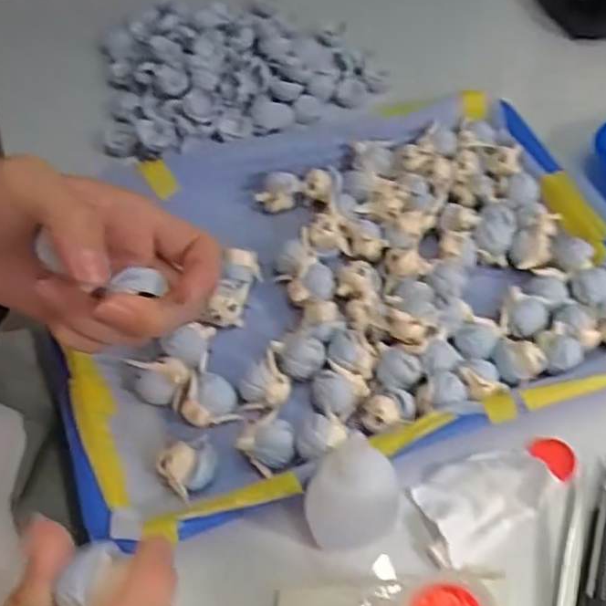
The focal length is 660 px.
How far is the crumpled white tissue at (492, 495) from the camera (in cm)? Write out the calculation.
Edges: (418, 519), (576, 461)
True span: about 8.6 cm
Apparent span = sqrt((576 - 418)^2 + (519 - 461)^2) = 168 px
Depth = focal length * true span / apparent span = 660 * 8.6 / 168 = 33.8 cm
